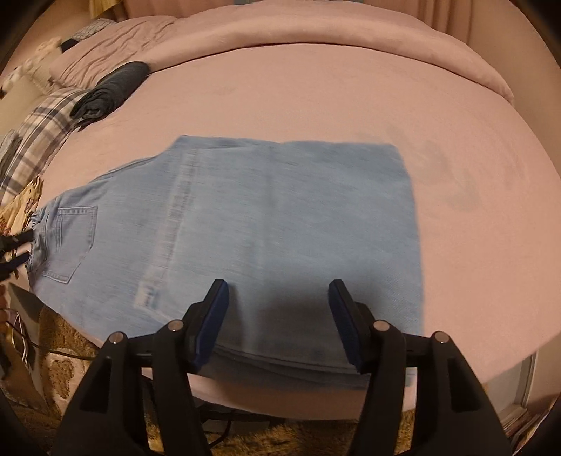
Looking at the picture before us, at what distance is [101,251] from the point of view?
167 millimetres

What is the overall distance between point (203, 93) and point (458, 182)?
0.400 meters

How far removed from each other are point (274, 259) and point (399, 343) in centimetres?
10.3

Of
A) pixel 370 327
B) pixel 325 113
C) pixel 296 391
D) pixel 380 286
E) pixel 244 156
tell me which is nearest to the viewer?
pixel 370 327

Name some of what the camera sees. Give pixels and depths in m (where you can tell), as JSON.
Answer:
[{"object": "plaid cloth", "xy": [42, 136]}, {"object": "dark folded garment", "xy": [112, 88]}, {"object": "pink bed", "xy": [351, 98], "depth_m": 0.251}, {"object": "light blue pants", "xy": [267, 224], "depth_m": 0.162}]

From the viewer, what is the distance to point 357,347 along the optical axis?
69 mm

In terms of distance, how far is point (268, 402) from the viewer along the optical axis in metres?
0.111

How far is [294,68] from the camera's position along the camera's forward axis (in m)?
0.313

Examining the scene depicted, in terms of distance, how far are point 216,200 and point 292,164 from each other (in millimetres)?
73

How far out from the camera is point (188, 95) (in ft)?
1.019

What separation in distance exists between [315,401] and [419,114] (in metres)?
0.350

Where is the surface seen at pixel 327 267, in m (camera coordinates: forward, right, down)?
(0.145, 0.032, 0.026)

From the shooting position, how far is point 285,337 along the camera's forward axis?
12.5cm

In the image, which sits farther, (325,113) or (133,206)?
(325,113)

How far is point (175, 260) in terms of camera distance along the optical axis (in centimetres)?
15.7

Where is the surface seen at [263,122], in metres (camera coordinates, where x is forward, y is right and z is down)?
(0.237, -0.023, -0.130)

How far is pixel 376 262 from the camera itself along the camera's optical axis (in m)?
0.143

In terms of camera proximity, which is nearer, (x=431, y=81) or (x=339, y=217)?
(x=339, y=217)
